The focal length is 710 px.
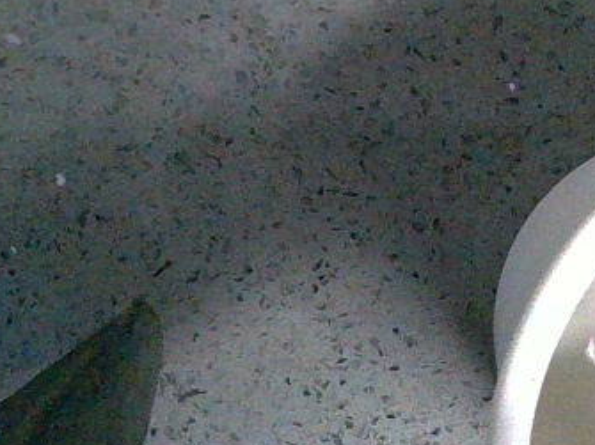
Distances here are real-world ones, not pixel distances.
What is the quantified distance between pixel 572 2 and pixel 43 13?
4.79 inches

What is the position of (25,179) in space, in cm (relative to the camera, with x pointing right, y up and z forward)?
(-6.3, 1.0, 17.3)

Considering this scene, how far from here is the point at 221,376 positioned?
0.168 m

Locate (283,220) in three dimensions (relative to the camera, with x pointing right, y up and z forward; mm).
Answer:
(-3, 1, 161)

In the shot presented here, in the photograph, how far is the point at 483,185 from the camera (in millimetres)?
153

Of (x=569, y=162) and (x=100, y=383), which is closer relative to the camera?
(x=100, y=383)

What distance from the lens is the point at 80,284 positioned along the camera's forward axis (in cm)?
17.1

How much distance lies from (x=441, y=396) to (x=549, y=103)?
0.069 m

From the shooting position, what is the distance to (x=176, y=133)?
16.5 cm

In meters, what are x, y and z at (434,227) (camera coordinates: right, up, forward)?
(0.030, -0.001, 0.155)

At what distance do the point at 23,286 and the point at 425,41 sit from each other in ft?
0.357

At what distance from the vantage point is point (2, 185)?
174 millimetres

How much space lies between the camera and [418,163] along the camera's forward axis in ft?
0.508

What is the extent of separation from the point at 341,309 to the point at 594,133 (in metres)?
0.068

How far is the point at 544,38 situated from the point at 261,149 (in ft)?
0.222

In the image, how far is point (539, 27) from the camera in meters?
0.149

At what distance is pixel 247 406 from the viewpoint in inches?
6.56

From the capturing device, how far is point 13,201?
174 mm

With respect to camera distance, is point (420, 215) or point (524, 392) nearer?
point (524, 392)

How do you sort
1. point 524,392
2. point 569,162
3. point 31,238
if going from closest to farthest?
point 524,392, point 569,162, point 31,238

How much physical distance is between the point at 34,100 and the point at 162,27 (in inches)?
1.38

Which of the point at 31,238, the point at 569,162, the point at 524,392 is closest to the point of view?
the point at 524,392
